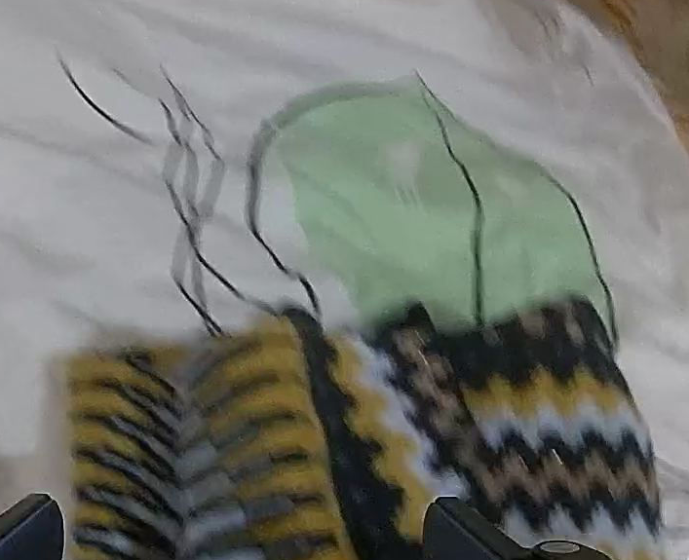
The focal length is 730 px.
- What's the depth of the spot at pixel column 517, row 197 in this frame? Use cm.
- 45.0cm.
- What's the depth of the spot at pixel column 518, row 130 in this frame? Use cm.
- 52.3cm.
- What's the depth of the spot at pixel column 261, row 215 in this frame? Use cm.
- 33.9cm.
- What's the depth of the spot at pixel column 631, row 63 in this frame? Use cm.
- 76.0cm.
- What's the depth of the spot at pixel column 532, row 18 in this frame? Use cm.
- 66.8cm.
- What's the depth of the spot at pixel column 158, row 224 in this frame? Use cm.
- 29.6cm.
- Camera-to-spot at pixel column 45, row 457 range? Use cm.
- 21.0cm.
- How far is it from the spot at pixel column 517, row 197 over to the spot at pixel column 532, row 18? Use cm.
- 30.9cm.
